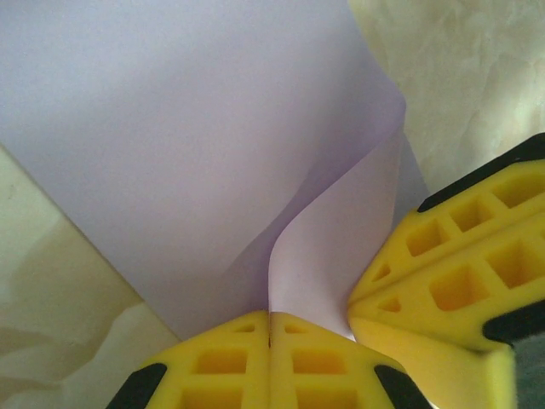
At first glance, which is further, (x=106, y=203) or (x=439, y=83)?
(x=439, y=83)

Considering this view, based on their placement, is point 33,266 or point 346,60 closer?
point 33,266

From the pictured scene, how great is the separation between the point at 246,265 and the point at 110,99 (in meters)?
0.05

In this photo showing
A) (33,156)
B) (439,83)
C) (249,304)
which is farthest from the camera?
(439,83)

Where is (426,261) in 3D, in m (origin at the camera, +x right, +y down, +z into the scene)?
(0.039, 0.013, 0.082)

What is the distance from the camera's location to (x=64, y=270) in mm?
71

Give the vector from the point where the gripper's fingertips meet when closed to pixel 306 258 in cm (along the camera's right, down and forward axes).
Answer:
(1.1, -1.9, 0.3)

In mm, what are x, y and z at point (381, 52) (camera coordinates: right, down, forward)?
(38, -51, 110)

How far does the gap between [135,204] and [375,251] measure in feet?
0.24

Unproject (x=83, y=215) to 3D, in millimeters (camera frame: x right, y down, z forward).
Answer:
(-40, 2, 72)

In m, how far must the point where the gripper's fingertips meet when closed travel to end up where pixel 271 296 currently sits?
0.009

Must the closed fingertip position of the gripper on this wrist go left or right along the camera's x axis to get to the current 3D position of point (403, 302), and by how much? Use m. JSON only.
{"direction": "right", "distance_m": 0.031}

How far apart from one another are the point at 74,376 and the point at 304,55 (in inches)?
3.91

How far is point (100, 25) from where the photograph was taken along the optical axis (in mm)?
71

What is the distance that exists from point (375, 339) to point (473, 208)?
4.2 cm

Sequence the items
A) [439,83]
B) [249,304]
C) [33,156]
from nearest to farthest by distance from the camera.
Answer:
[33,156], [249,304], [439,83]

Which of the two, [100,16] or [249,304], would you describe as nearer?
[100,16]

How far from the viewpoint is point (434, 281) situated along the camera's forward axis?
0.07 meters

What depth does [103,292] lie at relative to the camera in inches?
2.94

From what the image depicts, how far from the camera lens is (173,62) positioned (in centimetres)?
7.9

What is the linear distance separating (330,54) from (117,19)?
0.06 m

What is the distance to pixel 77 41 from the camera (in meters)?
0.07

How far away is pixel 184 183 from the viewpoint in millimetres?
82

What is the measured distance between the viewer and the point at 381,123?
113 mm

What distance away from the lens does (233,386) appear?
5.8 cm

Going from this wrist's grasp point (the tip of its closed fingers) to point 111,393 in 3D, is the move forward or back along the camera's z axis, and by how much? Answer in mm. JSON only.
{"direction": "back", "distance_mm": 17}
